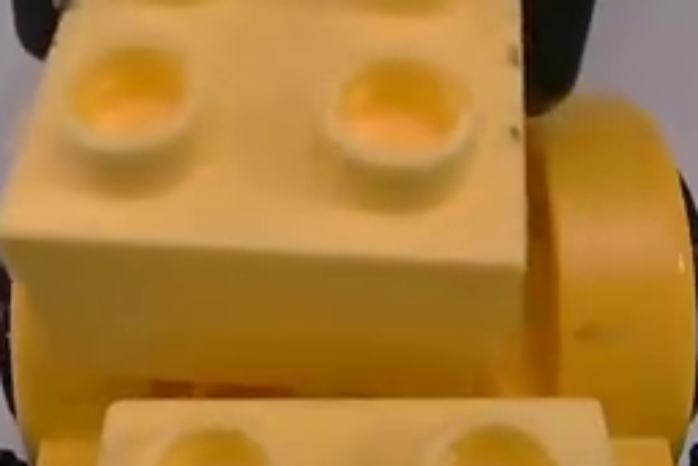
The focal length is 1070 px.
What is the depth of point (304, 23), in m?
0.077
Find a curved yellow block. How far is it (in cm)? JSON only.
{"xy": [612, 246], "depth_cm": 8.8}
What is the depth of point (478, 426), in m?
0.067
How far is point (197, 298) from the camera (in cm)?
7.3
